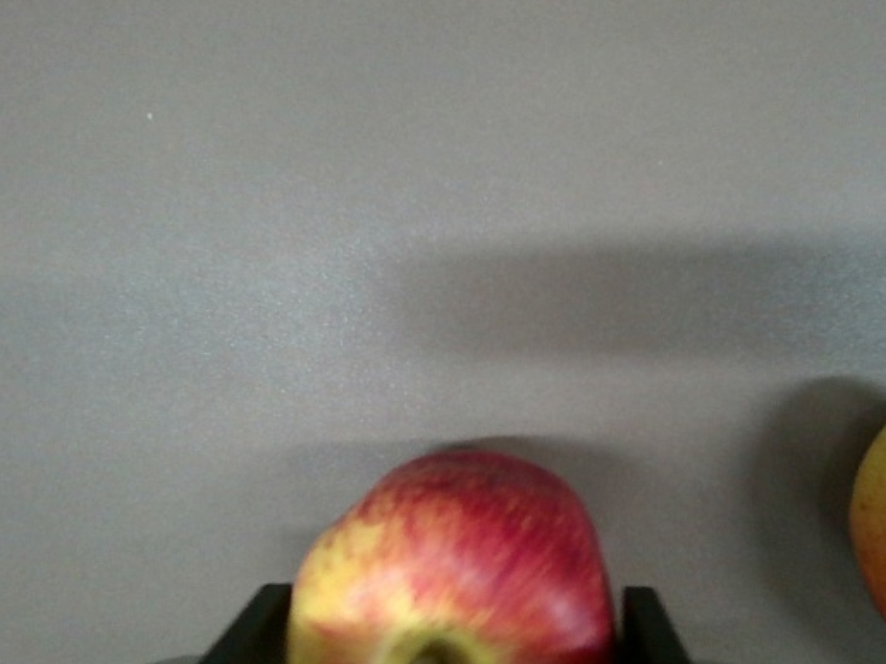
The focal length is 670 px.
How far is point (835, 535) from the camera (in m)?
0.182
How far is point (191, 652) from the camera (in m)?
0.194
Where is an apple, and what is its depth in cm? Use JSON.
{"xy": [453, 627], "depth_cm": 11.8}
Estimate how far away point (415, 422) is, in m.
0.184
